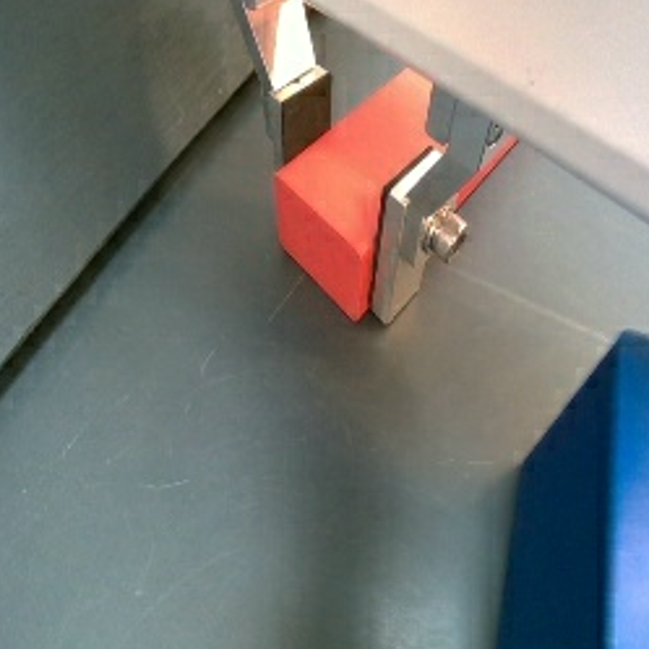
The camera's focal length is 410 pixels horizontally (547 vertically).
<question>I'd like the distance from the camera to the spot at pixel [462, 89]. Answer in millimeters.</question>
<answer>It's 70 millimeters away.</answer>
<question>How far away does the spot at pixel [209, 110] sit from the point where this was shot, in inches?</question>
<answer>It's about 7.1 inches away.</answer>
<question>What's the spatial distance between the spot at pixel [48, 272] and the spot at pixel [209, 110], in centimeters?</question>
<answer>Best guess: 8.5 centimeters.</answer>
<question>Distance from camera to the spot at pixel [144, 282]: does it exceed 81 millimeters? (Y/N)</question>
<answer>Y</answer>
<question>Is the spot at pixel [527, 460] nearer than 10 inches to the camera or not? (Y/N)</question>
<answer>Y</answer>
